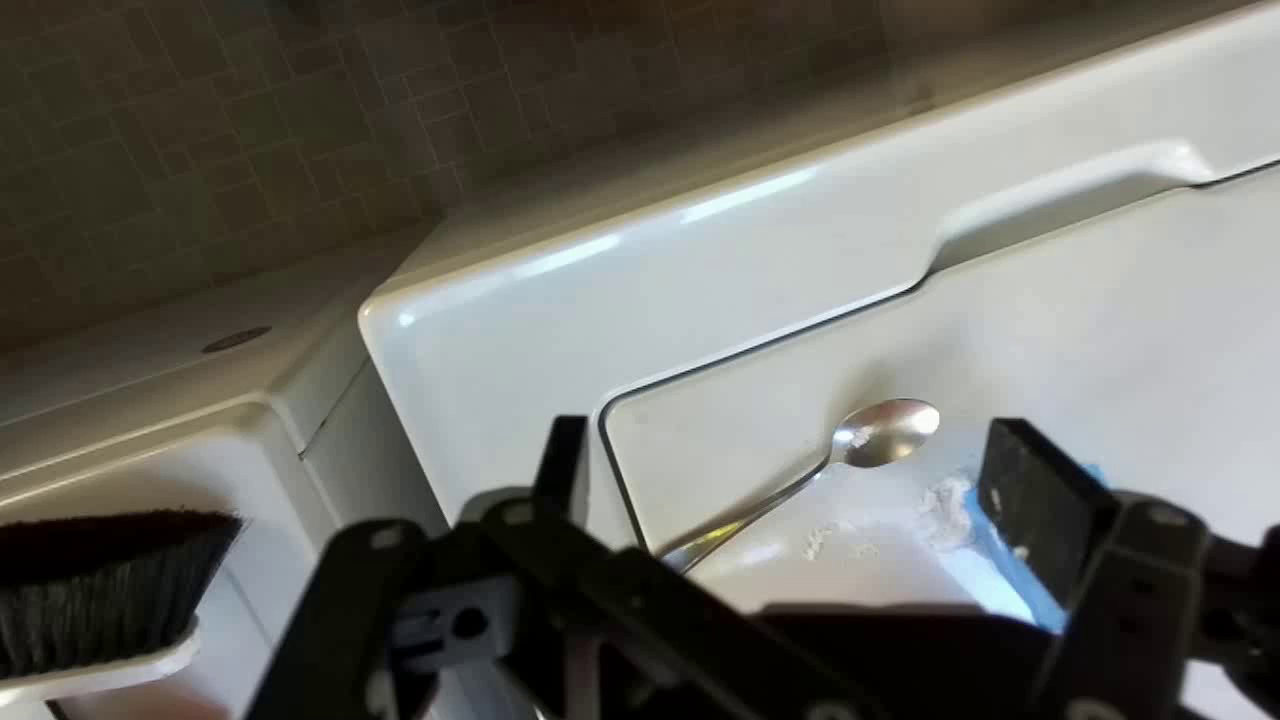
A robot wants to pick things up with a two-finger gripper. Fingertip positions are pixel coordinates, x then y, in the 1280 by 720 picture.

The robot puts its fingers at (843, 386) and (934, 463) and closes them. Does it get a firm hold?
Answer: No

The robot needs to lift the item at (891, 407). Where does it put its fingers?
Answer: [[873, 365], [905, 483]]

